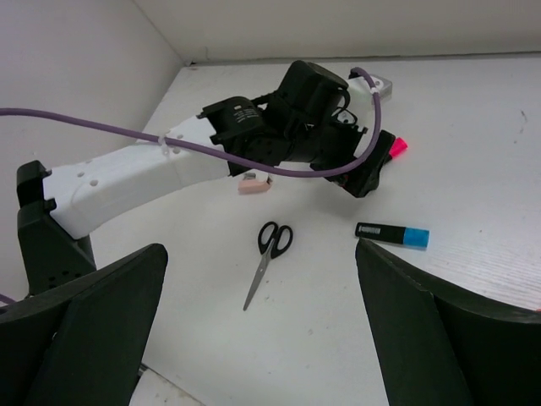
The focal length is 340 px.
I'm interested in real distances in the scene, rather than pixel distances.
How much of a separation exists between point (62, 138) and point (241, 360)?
2.121 ft

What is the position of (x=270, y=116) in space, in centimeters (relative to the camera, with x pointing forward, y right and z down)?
(38.8, -0.2, -10.3)

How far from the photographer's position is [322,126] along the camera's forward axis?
39.8cm

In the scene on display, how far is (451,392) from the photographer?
72 millimetres

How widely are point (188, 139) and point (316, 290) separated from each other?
30.2cm

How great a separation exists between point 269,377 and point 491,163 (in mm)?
456

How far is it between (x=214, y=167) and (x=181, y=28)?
68.0 cm

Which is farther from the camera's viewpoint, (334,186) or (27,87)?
(27,87)

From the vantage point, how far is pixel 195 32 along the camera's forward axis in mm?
858

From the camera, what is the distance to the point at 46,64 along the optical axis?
0.72m

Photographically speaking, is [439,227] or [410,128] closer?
[439,227]

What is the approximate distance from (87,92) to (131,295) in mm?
851

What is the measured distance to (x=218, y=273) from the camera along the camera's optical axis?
0.60 m

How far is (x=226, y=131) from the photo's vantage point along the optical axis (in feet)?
1.17

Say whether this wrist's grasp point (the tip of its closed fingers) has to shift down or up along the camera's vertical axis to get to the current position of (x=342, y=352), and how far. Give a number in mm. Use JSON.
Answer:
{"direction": "down", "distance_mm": 184}

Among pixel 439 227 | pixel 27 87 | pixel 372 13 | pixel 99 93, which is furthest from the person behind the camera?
pixel 99 93

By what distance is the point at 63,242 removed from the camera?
0.32m

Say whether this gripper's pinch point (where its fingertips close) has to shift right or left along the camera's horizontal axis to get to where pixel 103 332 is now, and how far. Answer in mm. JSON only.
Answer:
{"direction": "left", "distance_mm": 43}

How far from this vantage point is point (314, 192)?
0.59 metres

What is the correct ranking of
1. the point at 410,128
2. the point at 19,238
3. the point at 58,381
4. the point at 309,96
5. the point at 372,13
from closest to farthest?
the point at 58,381, the point at 19,238, the point at 309,96, the point at 410,128, the point at 372,13

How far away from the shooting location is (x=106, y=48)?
0.82 meters

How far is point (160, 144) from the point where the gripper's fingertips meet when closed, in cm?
23.6

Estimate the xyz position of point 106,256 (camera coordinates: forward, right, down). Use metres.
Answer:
(0.733, -0.365, 0.113)

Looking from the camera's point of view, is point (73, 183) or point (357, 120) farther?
point (357, 120)

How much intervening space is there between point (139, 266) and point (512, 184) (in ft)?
1.72

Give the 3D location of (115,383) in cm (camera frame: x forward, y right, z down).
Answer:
(10.1, -4.8, 5.5)

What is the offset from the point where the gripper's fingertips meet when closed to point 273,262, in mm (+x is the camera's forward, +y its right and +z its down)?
(415, 7, 77)
